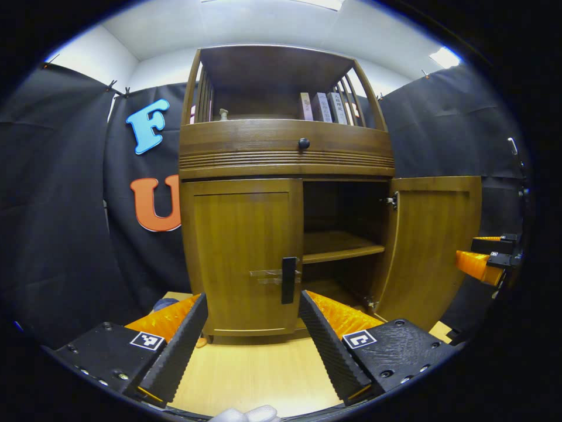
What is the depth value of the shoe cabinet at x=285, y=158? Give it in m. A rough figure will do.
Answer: The camera sees the shoe cabinet at x=285, y=158 at a depth of 0.39 metres.
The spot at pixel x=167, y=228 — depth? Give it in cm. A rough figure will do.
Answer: In camera coordinates, the spot at pixel x=167, y=228 has a depth of 74 centimetres.
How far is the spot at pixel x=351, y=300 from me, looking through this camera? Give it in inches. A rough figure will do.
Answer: The spot at pixel x=351, y=300 is at a depth of 23 inches.
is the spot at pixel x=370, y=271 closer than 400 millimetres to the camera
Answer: no
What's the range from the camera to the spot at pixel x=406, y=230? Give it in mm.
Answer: The depth of the spot at pixel x=406, y=230 is 401 millimetres.
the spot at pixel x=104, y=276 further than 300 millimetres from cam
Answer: yes
